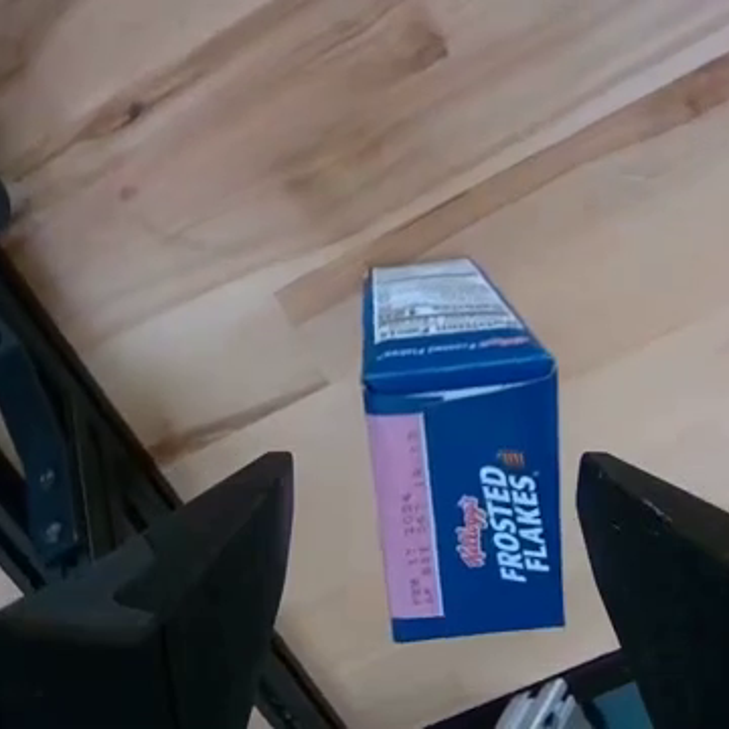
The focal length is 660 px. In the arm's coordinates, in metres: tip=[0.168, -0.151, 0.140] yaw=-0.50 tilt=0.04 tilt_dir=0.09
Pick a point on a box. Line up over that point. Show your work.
Box: at (458, 367)
Spot straight below the gripper: (427, 408)
Gap right in the image ≈ 0.007 m
Gap up in the image ≈ 0.008 m
Image right, in the arm's axes = (cos(yaw), sin(yaw)) = (cos(-0.50), sin(-0.50)) = (0.878, -0.479)
Image up, in the arm's axes = (-sin(yaw), cos(yaw)) = (0.479, 0.878)
Move = gap right × image right + gap up × image up = 0.007 × (0.878, -0.479) + 0.008 × (0.479, 0.878) = (0.010, 0.004) m
Goal = tip + move = (0.168, -0.151) + (0.010, 0.004) = (0.178, -0.147) m
Distance to move = √(0.010² + 0.004²) = 0.011 m
Lined up already (within 0.02 m)? 0.011 < 0.02, so yes
